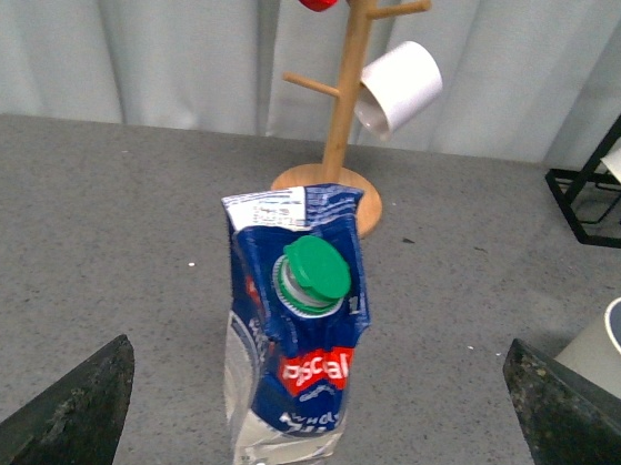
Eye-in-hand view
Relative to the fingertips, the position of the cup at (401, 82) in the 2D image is higher.
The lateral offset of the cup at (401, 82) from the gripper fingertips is 0.11 metres to the right.
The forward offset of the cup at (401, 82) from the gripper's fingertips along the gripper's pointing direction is 0.36 metres.
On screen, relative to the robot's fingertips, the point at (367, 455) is lower.
